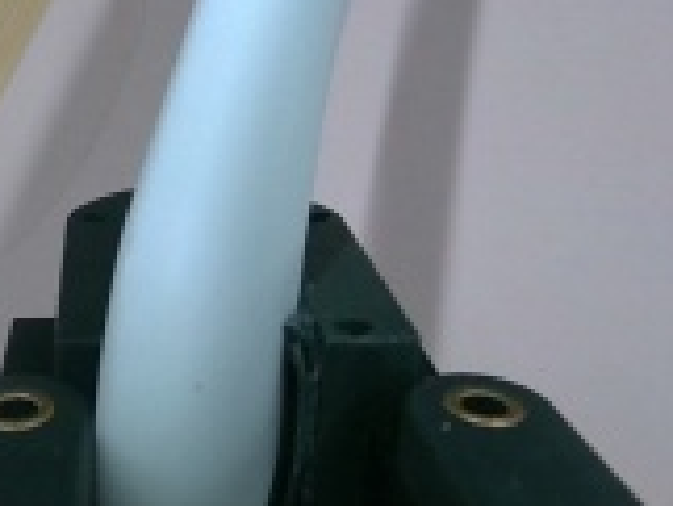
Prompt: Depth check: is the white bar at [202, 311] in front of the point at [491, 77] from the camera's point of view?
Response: yes

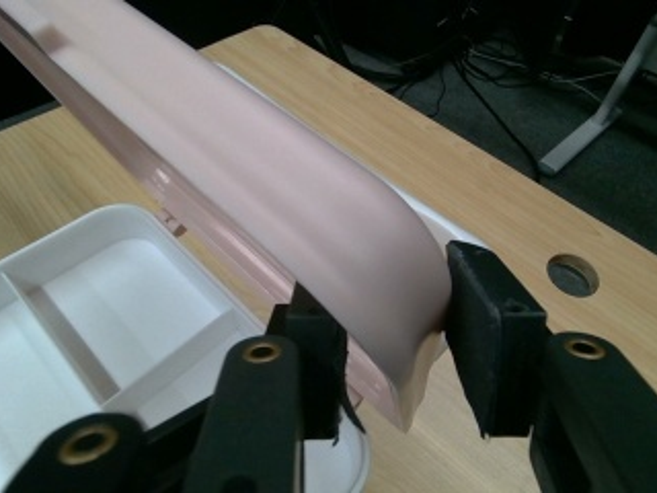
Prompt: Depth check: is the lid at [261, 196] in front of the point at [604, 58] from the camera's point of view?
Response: yes

